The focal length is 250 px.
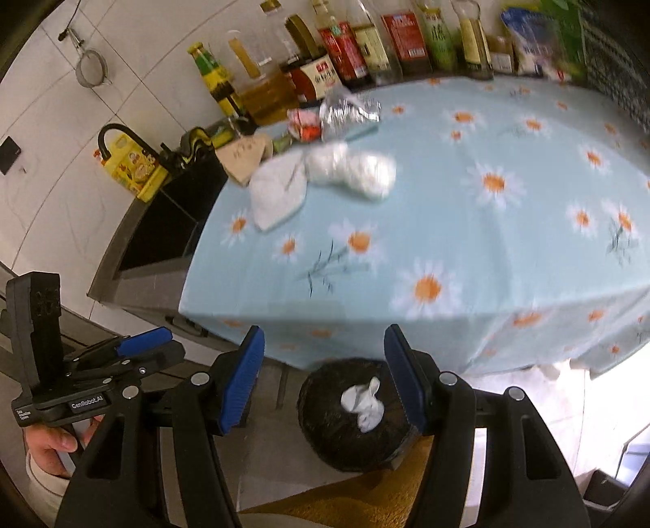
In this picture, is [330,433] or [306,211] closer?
[306,211]

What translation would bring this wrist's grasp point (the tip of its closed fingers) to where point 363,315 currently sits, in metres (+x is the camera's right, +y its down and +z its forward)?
(0.032, 0.000, 0.068)

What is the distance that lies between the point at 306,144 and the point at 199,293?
0.903 ft

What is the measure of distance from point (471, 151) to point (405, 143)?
0.284 ft

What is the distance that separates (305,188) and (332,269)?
4.80 inches

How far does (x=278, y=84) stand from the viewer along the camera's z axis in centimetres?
41.6

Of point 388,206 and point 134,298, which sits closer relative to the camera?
point 388,206

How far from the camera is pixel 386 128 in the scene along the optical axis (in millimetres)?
308

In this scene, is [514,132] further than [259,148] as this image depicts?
No

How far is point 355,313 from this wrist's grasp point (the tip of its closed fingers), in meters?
0.08

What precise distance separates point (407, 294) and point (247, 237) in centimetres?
20.9

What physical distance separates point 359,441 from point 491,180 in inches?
22.99

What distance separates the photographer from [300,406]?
0.51 meters

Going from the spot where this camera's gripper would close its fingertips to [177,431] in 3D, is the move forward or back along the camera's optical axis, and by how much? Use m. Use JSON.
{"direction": "back", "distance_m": 0.078}

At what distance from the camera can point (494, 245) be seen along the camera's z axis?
17.3 centimetres

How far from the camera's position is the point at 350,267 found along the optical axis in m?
0.22

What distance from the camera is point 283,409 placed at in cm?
106.1

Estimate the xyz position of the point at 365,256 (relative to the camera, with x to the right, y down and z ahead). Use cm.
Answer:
(3.8, -1.2, 22.2)

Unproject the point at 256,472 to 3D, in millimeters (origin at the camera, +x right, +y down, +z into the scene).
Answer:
(-345, 1059, 950)

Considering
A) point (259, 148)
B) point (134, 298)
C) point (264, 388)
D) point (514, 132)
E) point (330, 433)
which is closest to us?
point (514, 132)

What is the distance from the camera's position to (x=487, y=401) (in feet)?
0.22

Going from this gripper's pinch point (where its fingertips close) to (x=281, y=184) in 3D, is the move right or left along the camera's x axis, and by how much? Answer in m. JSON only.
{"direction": "left", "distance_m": 0.047}

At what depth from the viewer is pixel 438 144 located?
0.25 metres

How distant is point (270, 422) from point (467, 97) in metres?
1.38

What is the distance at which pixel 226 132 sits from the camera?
52.2 centimetres

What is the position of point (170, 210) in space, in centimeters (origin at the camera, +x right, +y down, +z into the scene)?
(-50.0, -19.7, 70.1)

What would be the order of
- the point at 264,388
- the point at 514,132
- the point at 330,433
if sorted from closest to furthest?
the point at 514,132
the point at 330,433
the point at 264,388
